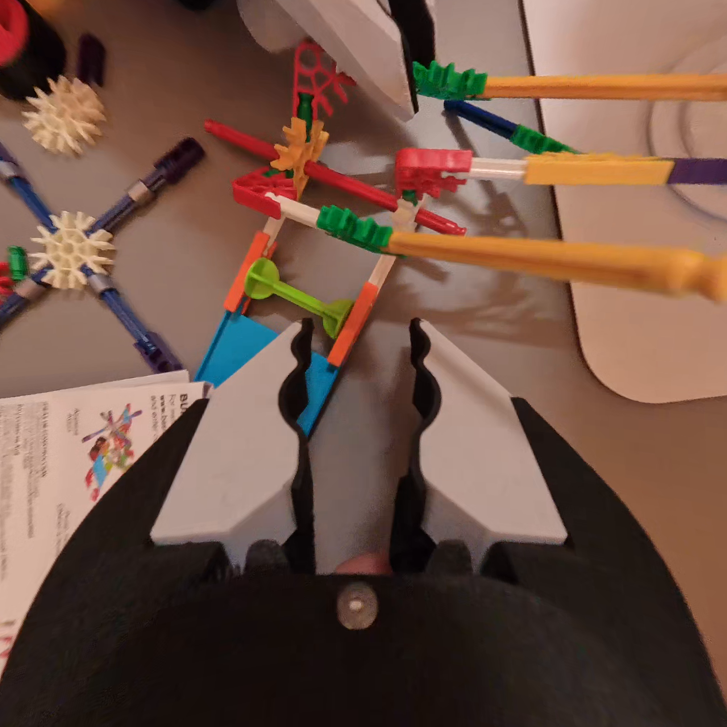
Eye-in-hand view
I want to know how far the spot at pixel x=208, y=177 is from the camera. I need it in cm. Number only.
17.6
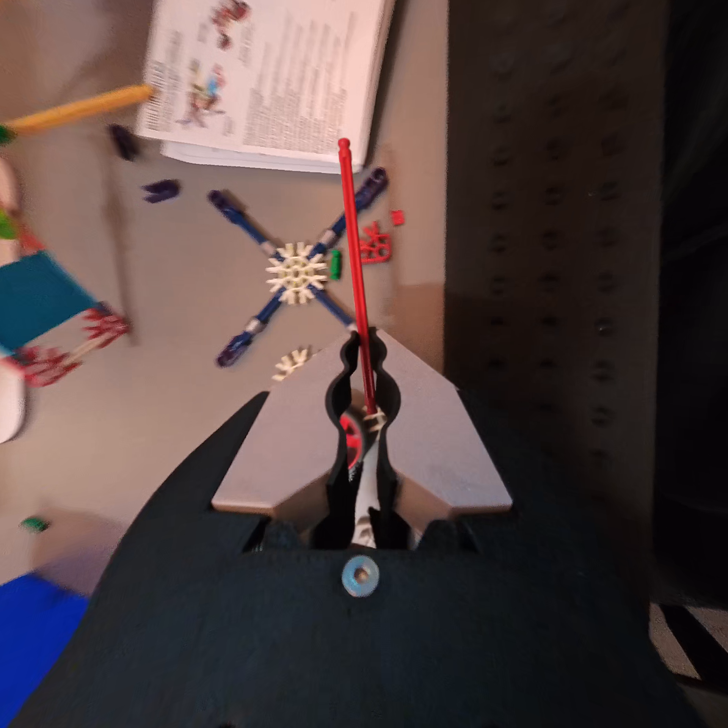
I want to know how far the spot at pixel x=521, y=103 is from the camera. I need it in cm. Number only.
15.1
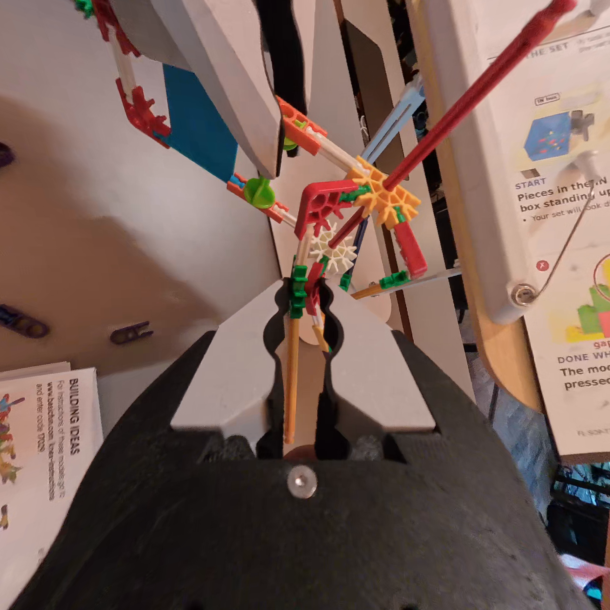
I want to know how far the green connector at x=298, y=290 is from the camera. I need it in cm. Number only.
13.1
